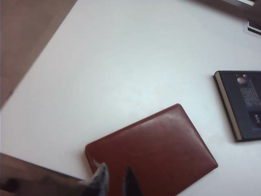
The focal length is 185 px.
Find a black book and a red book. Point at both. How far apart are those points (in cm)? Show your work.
Black book: at (245, 101), depth ~ 44.5 cm
Red book: at (154, 150), depth ~ 35.0 cm
Offset in the image plane ~ 24.4 cm
Depth offset = 44.5 - 35.0 = 9.5 cm
Straight-line distance = sqrt(offset in the image plane**2 + depth offset**2) = sqrt(24.4**2 + 9.5**2) = 26.2 cm
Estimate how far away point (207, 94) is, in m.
0.463
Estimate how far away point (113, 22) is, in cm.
51.0
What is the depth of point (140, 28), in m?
0.520
